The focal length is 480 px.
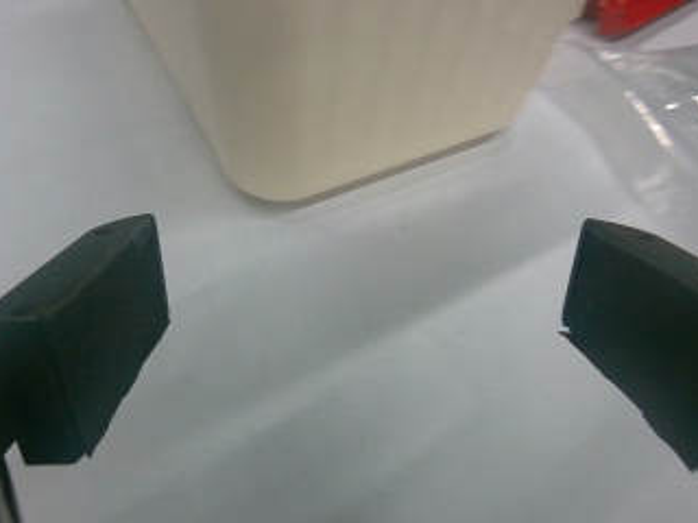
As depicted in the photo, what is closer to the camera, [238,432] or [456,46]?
[238,432]

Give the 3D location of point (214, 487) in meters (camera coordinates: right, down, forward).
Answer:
(-0.033, 0.055, 0.114)

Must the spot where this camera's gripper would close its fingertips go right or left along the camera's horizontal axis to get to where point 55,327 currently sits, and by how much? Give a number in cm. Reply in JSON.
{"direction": "left", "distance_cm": 4.1}

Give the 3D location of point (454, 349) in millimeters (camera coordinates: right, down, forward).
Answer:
(32, 27, 144)

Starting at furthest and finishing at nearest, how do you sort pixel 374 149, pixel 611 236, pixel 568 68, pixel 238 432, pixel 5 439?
1. pixel 568 68
2. pixel 374 149
3. pixel 238 432
4. pixel 611 236
5. pixel 5 439

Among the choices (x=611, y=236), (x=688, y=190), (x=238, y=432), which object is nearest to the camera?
(x=611, y=236)

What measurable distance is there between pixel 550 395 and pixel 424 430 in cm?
4.0

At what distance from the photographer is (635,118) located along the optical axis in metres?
0.230

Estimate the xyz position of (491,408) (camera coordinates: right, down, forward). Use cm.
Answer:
(4.0, 4.1, 13.4)

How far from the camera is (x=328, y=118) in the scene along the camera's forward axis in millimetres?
145

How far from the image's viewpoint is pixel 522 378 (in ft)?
0.461

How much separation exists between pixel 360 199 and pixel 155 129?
0.093 m

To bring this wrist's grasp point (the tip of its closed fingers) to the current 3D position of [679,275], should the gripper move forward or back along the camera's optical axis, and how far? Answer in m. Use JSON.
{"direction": "back", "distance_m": 0.035}

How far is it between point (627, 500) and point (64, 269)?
140mm

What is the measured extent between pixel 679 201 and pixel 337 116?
0.485 feet

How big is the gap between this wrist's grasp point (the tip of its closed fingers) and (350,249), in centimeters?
5.5

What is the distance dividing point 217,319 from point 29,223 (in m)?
0.079

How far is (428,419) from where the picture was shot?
0.426 feet

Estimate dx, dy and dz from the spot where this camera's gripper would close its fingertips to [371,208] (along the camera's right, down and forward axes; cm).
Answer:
(0.7, -1.5, 6.8)

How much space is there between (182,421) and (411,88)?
0.120 m

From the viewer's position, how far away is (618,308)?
0.269ft

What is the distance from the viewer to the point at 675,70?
0.260m

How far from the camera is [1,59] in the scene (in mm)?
217

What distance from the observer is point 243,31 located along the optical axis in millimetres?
119

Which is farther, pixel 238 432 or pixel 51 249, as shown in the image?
pixel 51 249

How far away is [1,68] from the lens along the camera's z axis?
0.213m

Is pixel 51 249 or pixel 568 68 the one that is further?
pixel 568 68
